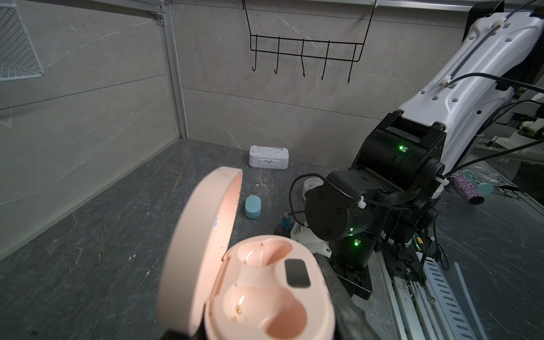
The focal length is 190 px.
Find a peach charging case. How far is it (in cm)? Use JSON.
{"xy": [231, 286], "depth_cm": 6.6}
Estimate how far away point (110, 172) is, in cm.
56.4
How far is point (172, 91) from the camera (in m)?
0.753
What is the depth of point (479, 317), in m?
0.342
